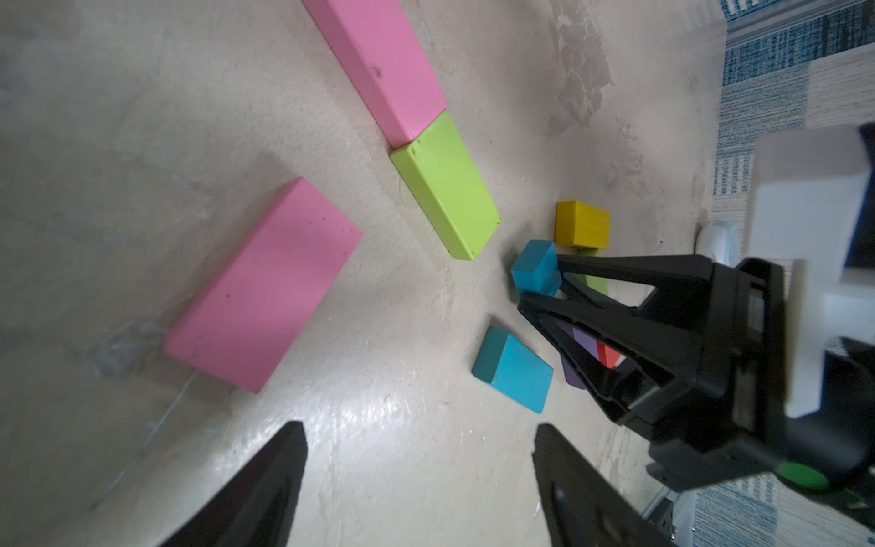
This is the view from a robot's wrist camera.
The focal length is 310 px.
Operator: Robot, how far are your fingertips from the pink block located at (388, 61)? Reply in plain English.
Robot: The straight-line distance between the gripper tips and the pink block located at (388, 61) is 0.121 metres.
